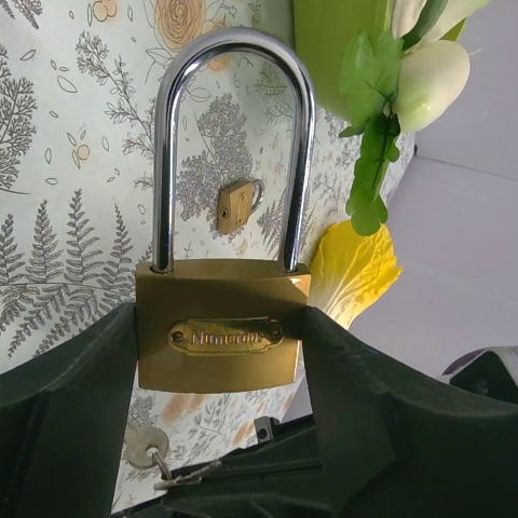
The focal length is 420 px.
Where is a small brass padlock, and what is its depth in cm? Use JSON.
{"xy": [239, 205], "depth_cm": 33.1}
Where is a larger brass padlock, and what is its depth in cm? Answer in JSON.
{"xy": [219, 340], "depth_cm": 13.9}
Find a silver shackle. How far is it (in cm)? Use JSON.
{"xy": [169, 151], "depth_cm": 12.3}
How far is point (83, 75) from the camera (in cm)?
19.0
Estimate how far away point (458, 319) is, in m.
0.811
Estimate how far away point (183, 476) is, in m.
0.173
